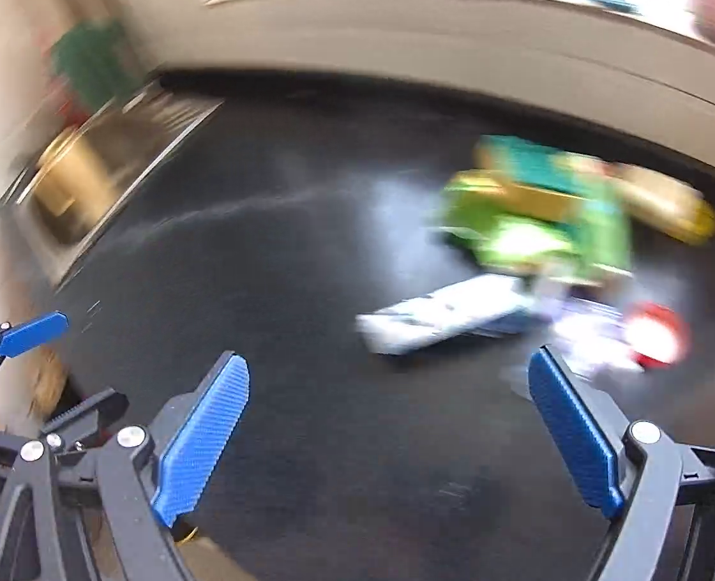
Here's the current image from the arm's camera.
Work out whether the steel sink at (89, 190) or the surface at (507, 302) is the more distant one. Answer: That's the steel sink at (89, 190).
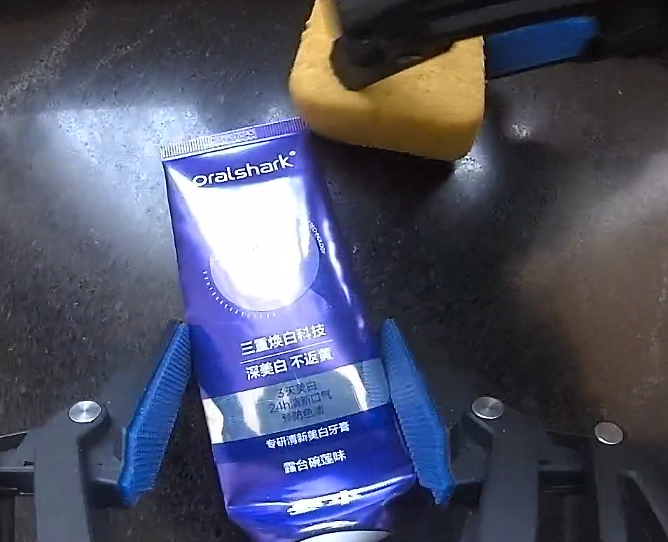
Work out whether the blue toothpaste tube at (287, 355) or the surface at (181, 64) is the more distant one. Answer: That's the surface at (181, 64).
